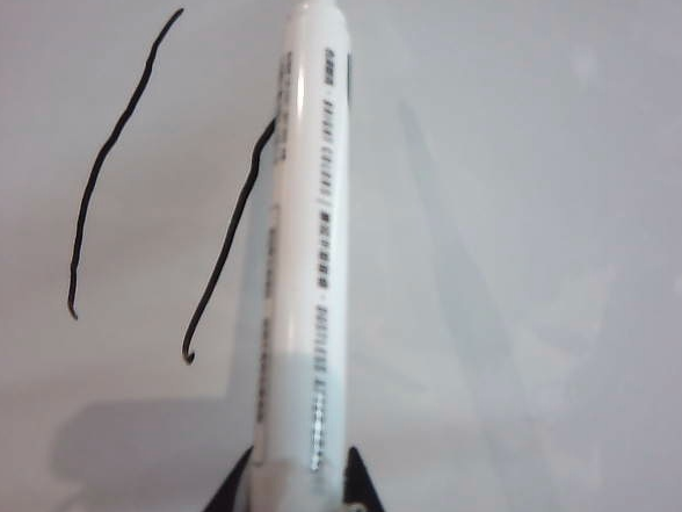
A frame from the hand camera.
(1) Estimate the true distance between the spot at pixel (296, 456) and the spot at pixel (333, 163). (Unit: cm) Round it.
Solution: ~5 cm
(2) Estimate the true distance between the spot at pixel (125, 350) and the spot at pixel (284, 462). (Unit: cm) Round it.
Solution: ~14 cm
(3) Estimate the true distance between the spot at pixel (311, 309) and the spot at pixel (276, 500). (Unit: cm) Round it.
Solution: ~3 cm
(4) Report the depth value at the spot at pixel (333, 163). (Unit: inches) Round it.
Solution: ~4 in
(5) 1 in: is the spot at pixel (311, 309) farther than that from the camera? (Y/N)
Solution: Y
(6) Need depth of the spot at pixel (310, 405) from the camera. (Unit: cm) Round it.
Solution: ~8 cm
